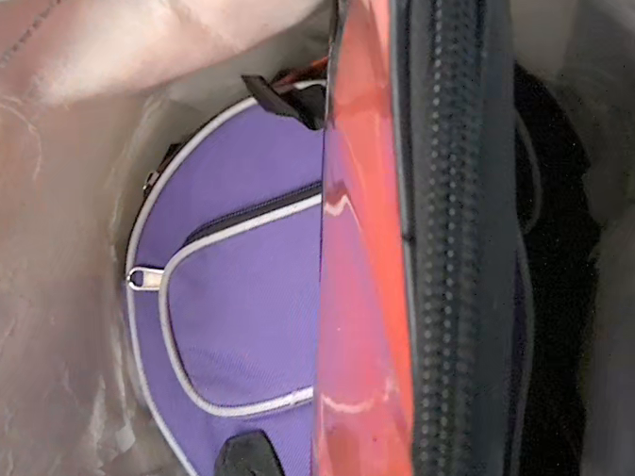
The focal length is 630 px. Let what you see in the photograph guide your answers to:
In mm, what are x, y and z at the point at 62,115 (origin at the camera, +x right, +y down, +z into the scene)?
(-99, -47, 269)

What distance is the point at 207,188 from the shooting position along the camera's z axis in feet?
1.23

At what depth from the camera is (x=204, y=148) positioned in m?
0.38

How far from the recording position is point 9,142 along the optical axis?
0.817 ft

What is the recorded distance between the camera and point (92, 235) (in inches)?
13.93

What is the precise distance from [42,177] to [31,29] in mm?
88

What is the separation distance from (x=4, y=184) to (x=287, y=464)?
0.19 meters

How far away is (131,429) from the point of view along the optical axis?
1.181 feet

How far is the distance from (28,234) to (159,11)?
129 mm

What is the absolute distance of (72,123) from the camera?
27.9cm

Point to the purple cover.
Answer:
(239, 321)

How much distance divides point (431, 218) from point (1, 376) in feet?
0.88

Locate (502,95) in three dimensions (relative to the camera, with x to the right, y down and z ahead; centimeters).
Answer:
(2.7, -2.0, 8.8)

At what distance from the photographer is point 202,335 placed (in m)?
0.37

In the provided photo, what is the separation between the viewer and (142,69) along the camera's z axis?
0.787ft

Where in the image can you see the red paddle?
(361,331)
